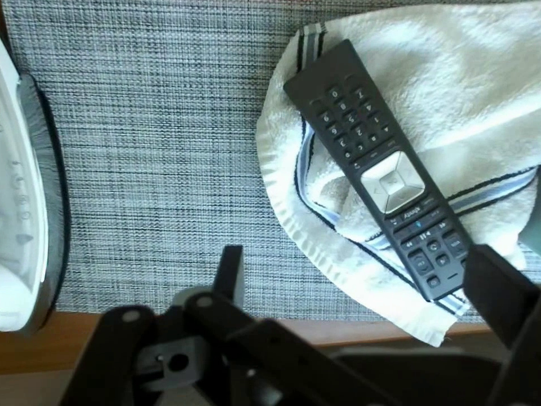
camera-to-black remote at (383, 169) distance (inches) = 10.7
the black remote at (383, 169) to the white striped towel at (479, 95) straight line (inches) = 3.0
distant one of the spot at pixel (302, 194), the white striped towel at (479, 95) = spot at pixel (302, 194)
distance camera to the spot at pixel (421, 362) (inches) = 3.6
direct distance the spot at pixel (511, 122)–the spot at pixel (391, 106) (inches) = 3.2
